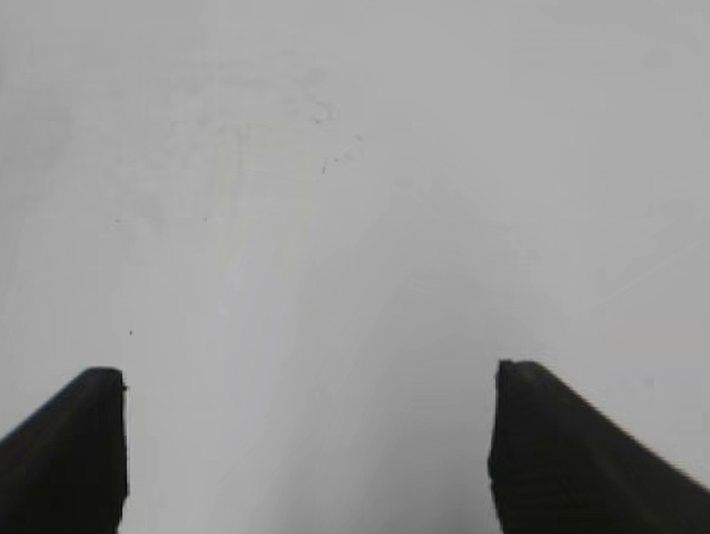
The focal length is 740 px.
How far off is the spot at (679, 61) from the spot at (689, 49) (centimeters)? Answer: It's about 1.5 cm.
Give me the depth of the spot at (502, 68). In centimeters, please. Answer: About 48.9 cm.
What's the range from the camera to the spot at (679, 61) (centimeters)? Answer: 49.8 cm.
